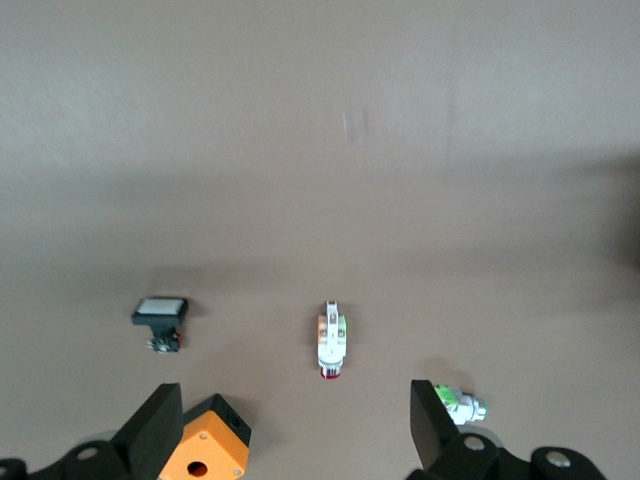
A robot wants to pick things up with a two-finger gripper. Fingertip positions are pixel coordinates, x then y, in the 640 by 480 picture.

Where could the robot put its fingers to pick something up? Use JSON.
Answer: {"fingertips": [[153, 289], [176, 358]]}

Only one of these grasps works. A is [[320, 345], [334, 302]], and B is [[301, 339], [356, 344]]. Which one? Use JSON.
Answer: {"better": "B", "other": "finger_hits_object"}

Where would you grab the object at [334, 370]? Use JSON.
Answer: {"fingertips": [[308, 337], [352, 336]]}

